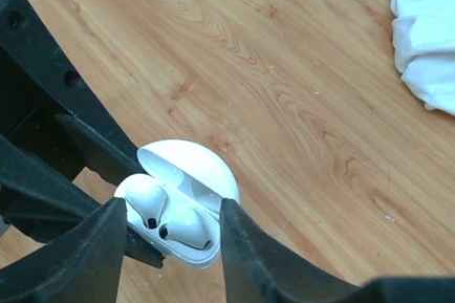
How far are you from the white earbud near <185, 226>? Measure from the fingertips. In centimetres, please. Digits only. 1.1
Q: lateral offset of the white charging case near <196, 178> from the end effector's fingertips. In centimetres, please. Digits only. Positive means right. 0.9
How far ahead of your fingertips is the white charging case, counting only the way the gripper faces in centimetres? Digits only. 0.9
